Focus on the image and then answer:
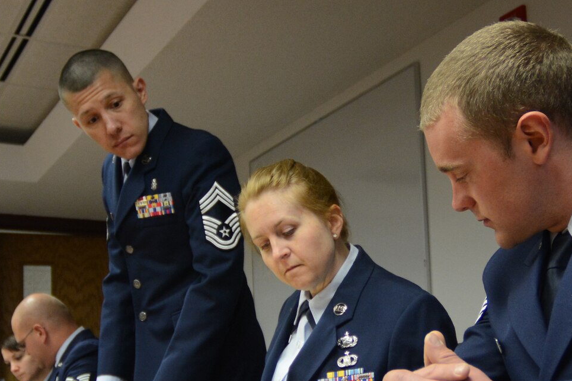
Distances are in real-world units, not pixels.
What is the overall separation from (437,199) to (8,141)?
3728 millimetres

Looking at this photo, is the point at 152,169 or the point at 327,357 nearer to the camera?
the point at 327,357

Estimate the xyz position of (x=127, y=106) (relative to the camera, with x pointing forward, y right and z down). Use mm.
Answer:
(2161, -387, -203)

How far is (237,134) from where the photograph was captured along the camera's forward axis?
216 inches

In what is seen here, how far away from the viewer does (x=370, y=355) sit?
1.66 metres

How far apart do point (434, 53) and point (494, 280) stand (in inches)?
114

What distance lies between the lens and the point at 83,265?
295 inches

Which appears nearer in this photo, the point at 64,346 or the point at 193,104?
the point at 64,346

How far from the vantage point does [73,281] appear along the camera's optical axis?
7.42 m

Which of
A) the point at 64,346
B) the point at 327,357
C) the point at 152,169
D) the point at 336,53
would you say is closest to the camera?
the point at 327,357

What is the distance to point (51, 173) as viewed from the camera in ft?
19.7

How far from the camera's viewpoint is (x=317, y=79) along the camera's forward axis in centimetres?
461

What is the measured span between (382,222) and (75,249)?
3.89m

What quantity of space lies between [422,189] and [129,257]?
2087 millimetres

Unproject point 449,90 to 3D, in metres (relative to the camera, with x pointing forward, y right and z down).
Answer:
(1.19, 0.23, -0.14)

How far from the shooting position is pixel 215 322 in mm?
1884

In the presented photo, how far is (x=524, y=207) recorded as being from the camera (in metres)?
1.17

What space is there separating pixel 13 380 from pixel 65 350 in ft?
13.2

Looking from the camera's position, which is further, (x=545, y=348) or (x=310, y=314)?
(x=310, y=314)

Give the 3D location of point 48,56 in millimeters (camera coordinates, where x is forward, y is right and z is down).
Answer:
(4991, -1328, -747)

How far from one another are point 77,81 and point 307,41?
2.11m

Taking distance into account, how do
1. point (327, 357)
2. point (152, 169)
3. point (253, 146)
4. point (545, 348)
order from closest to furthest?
point (545, 348) < point (327, 357) < point (152, 169) < point (253, 146)

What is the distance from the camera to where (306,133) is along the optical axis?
513 centimetres
